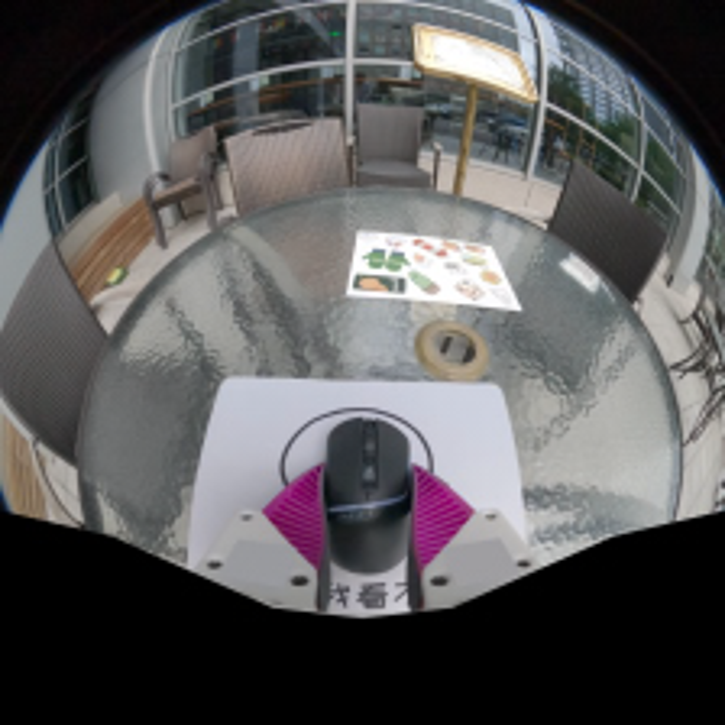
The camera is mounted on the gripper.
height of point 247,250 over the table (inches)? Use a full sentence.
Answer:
Measured up from the table, point 247,250 is at 0.0 inches.
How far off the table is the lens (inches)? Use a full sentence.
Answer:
The lens's height over the table is 8.6 inches.
